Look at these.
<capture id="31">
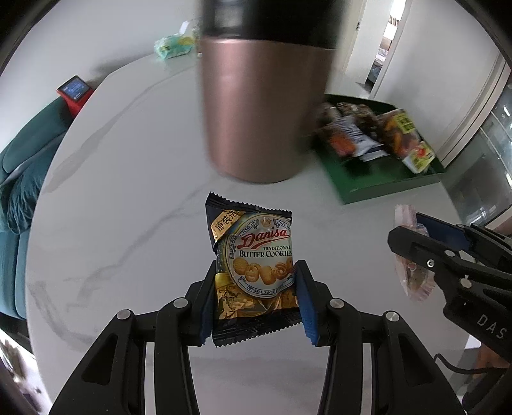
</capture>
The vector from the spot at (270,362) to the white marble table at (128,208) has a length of twenty-four centimetres.
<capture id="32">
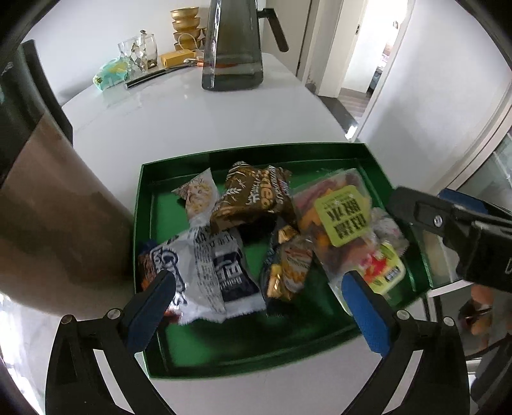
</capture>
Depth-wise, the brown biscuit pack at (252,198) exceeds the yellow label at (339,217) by three centimetres.
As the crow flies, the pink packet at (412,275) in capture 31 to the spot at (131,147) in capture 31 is thirty-eight centimetres.
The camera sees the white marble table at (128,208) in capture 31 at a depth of twenty-one centimetres.
